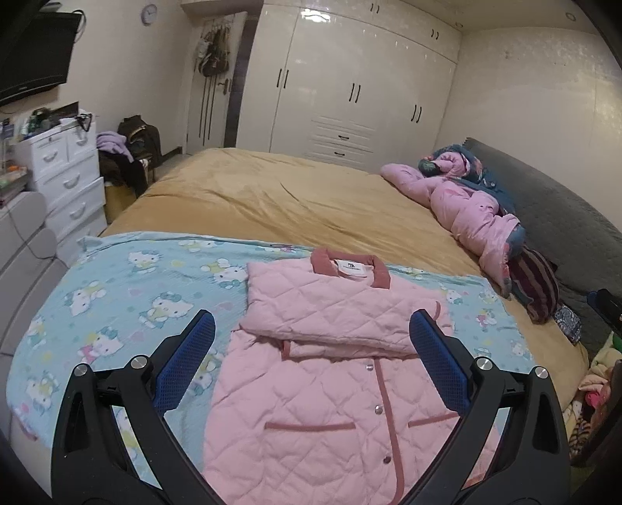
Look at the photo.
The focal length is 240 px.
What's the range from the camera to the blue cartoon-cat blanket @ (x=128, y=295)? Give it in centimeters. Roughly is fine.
It's about 43 centimeters away.
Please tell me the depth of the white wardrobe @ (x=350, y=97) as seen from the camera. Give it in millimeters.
That's 2217 millimeters.
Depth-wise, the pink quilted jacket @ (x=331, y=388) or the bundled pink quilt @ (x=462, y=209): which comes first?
Closer: the pink quilted jacket
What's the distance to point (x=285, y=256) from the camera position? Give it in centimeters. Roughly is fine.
About 68 centimeters from the camera.
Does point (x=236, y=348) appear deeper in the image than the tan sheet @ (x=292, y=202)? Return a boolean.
False
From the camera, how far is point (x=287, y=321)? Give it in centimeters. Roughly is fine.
Depth: 43 centimeters.
